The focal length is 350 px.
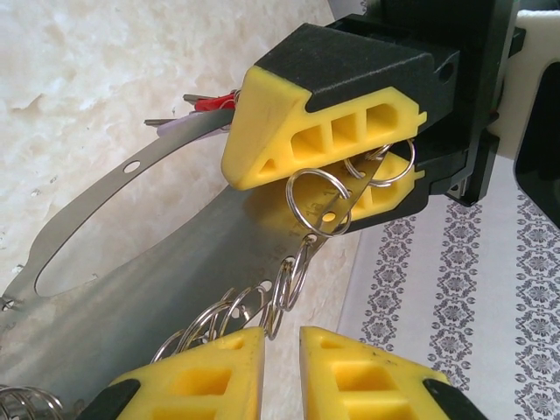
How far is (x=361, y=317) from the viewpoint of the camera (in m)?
0.730

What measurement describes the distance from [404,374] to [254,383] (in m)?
0.030

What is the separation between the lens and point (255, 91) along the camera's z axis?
0.110 meters

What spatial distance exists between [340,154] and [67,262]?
253 millimetres

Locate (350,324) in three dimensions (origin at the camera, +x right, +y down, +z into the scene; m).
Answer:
(0.150, 0.235, 0.732)

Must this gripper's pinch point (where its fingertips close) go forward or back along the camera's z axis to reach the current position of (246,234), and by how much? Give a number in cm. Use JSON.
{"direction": "forward", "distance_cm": 2.2}

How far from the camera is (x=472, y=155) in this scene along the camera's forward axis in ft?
0.416

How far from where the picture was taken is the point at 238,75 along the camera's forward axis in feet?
1.422

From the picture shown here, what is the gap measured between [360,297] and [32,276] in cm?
63.5

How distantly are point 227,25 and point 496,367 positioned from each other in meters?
0.673

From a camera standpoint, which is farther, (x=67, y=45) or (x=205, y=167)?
(x=205, y=167)

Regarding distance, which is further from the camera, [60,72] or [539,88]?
[60,72]

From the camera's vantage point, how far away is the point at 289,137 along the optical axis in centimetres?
10.2

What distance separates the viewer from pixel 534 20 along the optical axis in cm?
10.3

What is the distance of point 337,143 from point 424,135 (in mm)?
43

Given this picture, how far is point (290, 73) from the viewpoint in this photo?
10.4cm

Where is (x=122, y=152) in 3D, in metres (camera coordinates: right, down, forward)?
(-0.141, -0.054, 0.306)

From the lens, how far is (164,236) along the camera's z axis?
34.6 centimetres

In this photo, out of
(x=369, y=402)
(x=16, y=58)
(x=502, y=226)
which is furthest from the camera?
(x=502, y=226)

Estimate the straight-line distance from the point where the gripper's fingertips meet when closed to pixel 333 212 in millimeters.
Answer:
42

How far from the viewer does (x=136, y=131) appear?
317 mm

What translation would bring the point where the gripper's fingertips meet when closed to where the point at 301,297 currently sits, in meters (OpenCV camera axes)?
(0.035, 0.105, 0.481)

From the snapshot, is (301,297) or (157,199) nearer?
(157,199)

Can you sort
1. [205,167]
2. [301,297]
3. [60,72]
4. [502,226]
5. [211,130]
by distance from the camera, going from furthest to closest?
[502,226] → [301,297] → [205,167] → [60,72] → [211,130]

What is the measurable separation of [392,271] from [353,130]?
70.6 centimetres

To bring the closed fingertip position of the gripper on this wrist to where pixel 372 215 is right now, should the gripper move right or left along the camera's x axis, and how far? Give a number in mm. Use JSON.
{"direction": "right", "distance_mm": 34}

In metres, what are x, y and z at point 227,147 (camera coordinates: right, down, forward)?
(-0.018, -0.023, 0.119)
